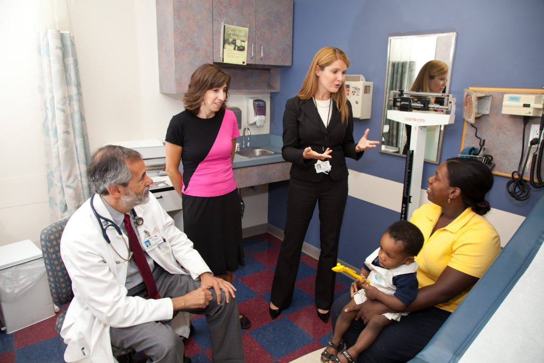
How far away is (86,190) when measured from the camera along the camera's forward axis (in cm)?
286

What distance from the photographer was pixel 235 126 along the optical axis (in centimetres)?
248

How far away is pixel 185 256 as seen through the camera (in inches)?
78.1

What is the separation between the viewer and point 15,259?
2443 mm

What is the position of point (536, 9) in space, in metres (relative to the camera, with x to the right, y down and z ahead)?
(1.36, -0.89, 2.00)

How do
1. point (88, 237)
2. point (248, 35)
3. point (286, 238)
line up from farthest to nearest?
point (248, 35)
point (286, 238)
point (88, 237)

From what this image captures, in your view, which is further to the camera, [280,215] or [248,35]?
[280,215]

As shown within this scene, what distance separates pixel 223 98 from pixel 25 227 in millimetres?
1861

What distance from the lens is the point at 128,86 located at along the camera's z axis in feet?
10.3

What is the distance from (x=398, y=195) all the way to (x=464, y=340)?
6.57 feet

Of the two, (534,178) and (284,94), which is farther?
(284,94)

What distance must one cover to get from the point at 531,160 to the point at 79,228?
7.42ft

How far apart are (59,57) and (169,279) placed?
174 cm

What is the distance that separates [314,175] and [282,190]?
1.58 metres

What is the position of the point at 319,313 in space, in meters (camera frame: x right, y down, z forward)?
(0.32, 0.91, 2.67)

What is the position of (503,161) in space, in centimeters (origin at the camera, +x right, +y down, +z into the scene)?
(133, -12, 223)

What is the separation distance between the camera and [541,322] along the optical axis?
81cm

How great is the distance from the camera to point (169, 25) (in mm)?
2926

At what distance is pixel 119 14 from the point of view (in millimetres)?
2990

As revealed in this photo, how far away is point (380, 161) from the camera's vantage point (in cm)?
291

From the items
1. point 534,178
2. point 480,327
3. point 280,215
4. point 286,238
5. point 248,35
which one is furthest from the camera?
point 280,215

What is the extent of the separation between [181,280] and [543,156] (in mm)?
2003

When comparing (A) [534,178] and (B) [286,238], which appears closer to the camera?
(A) [534,178]
